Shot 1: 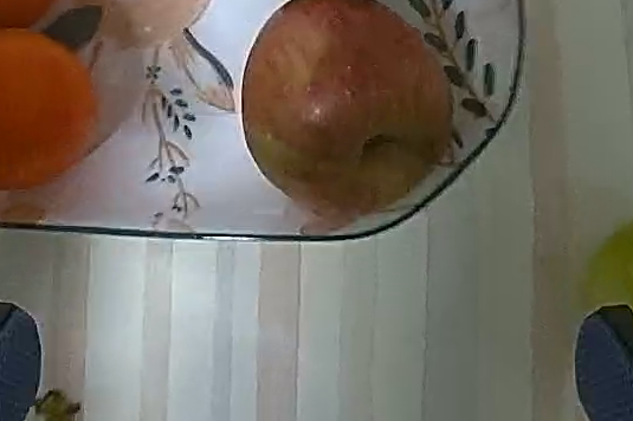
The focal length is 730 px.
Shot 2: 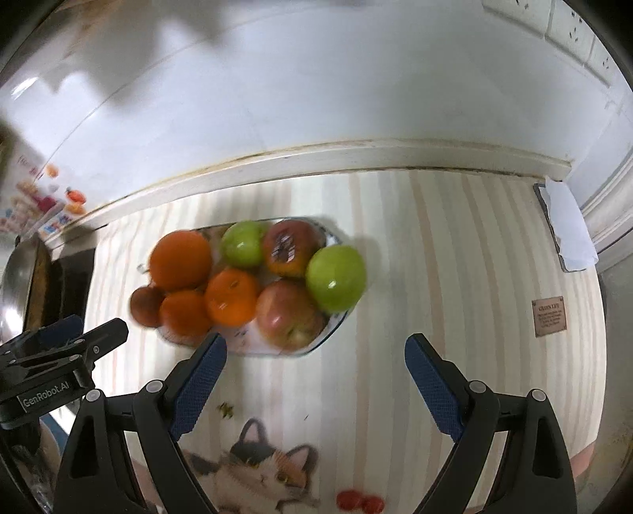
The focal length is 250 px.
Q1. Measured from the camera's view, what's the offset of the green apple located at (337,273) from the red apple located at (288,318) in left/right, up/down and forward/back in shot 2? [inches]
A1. Right by 1.6 inches, up by 1.5 inches, back by 0.1 inches

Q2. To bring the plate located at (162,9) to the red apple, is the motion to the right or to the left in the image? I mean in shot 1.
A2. Right

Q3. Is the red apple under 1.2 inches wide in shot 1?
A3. No

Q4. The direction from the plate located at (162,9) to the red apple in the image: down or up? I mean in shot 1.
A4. Down

